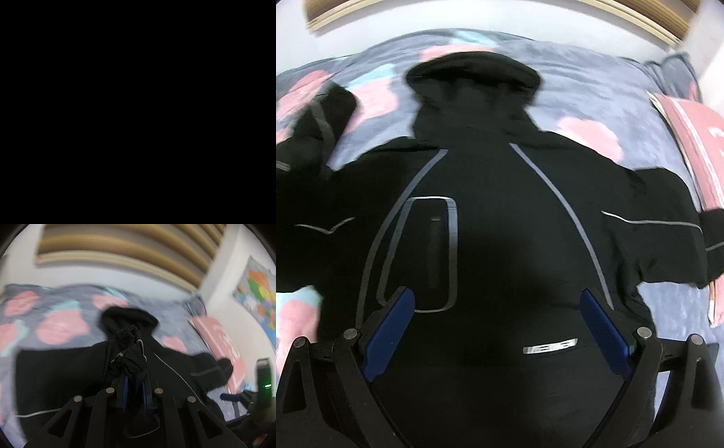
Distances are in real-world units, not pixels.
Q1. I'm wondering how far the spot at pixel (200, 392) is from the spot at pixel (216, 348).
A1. ~41.4 cm.

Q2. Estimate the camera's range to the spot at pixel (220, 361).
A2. ~48.3 cm.

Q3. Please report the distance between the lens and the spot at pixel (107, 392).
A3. ~7.2 cm.

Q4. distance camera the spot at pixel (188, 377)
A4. ~32.3 cm.

